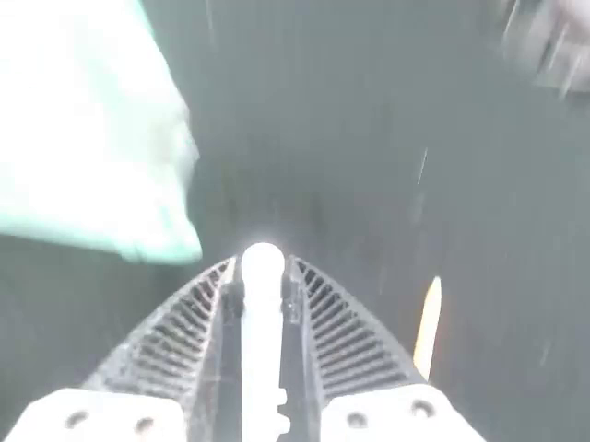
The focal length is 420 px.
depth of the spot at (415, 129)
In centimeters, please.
Approximately 32.2 cm
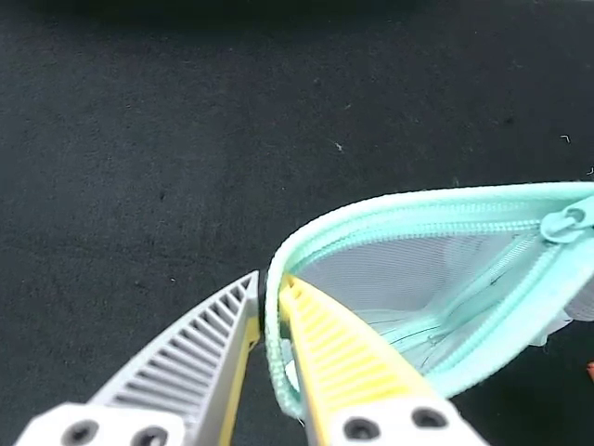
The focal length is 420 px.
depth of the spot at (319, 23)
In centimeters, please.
Approximately 31.9 cm
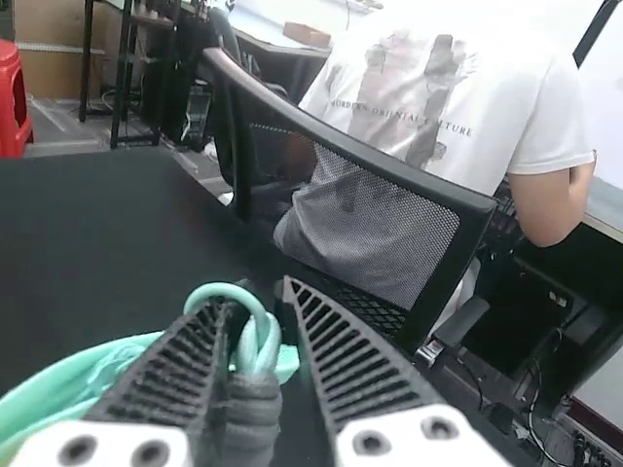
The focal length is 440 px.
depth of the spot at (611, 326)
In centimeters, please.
Approximately 127.4 cm
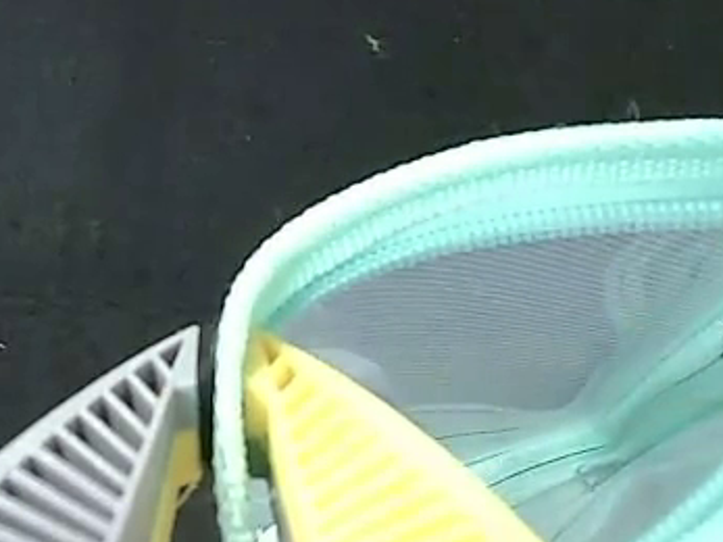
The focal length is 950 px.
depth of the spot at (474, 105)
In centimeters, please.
Approximately 29.7 cm
